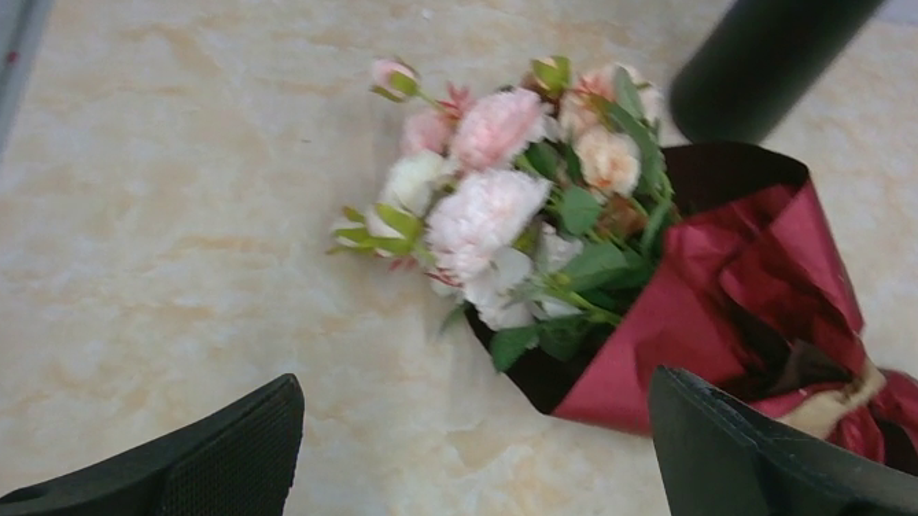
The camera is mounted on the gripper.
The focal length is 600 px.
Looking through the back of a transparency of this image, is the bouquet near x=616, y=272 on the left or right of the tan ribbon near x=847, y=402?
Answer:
right
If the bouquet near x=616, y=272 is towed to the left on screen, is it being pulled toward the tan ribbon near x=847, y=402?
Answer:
no
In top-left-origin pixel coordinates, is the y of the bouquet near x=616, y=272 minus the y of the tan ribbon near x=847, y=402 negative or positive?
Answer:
negative
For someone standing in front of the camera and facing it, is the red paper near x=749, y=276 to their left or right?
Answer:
left
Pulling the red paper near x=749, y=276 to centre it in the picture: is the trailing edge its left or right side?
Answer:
right
